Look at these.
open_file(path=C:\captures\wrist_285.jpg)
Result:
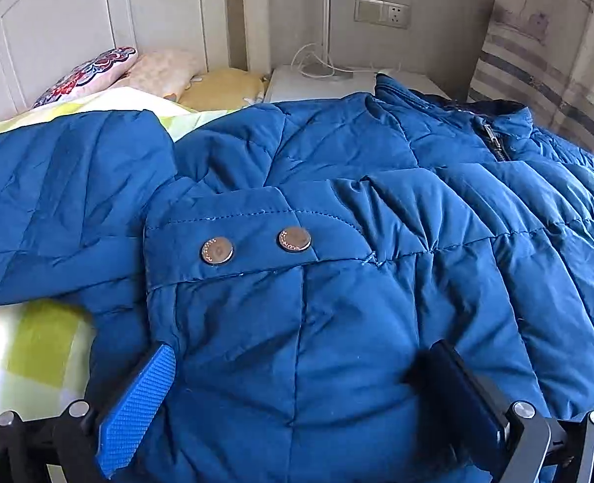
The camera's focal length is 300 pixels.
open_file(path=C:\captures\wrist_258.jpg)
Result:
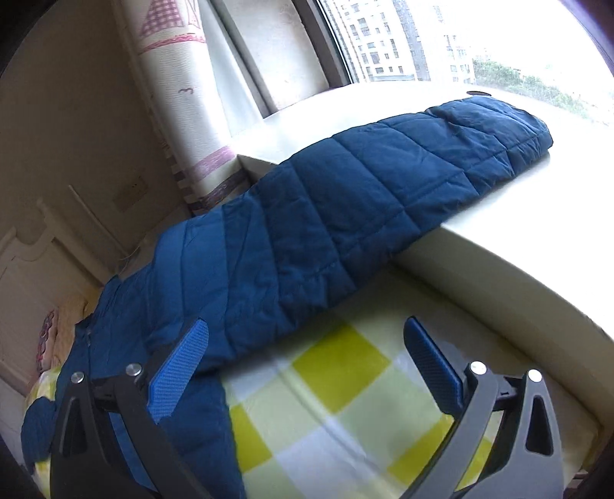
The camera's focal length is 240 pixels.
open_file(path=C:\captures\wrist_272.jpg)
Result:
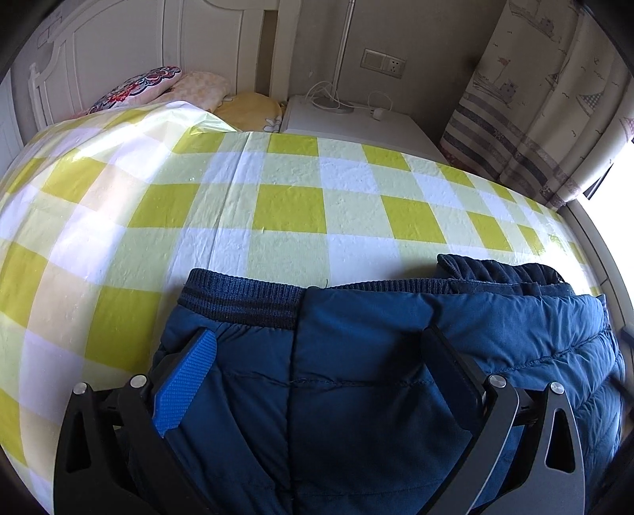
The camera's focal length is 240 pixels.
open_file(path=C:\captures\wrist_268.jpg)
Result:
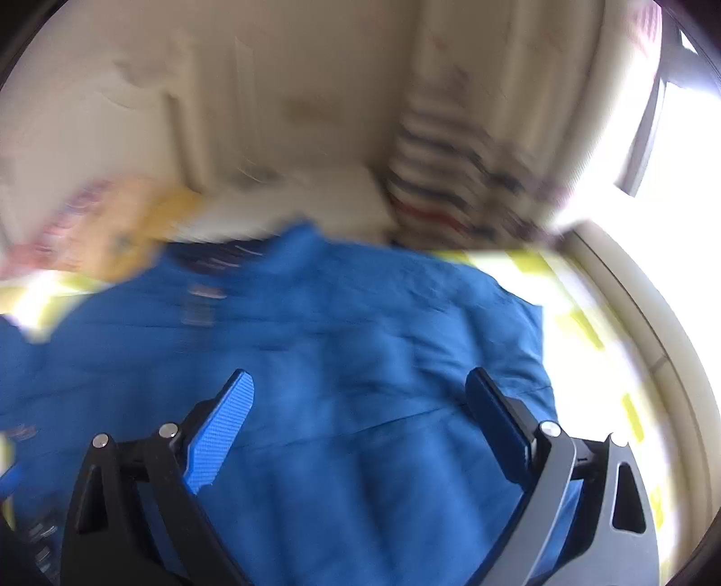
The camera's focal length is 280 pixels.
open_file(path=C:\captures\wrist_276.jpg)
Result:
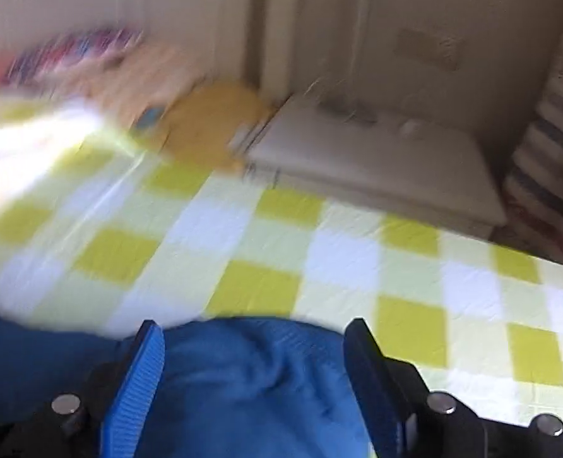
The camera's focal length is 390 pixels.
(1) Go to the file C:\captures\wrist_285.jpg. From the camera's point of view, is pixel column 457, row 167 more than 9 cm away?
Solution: yes
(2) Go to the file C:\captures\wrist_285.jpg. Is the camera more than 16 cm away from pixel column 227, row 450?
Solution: no
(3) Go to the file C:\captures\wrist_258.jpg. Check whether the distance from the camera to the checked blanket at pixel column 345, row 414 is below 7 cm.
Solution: no
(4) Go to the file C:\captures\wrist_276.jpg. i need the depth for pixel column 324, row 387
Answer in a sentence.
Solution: It's 18.9 cm away.
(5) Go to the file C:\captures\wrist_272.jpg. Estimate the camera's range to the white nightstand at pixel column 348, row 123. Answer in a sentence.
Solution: It's 66.3 cm away.
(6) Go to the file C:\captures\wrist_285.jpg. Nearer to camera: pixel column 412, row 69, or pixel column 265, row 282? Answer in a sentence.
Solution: I'd say pixel column 265, row 282.
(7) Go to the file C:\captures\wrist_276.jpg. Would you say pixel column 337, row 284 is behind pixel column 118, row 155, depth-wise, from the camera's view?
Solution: no
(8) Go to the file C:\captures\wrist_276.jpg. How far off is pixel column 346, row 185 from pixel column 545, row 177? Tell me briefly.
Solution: 42.4 cm or so.
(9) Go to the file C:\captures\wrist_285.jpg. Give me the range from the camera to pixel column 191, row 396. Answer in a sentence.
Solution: It's 9.5 cm away.
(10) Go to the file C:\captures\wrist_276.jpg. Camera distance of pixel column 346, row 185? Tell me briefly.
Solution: Around 69.3 cm.
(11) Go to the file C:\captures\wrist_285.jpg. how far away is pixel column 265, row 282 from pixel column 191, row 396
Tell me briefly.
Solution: About 5.1 cm apart.
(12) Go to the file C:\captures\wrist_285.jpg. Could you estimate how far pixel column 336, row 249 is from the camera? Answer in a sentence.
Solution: It's 12.1 cm away.
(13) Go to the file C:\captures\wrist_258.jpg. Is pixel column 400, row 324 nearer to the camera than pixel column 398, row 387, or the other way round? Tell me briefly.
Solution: Looks like pixel column 398, row 387.
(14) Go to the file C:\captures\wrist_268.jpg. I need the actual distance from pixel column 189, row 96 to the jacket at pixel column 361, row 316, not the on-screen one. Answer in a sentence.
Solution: It's about 89.8 cm.
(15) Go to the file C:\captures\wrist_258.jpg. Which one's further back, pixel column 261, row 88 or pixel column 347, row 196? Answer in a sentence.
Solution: Pixel column 261, row 88 is the farther one.
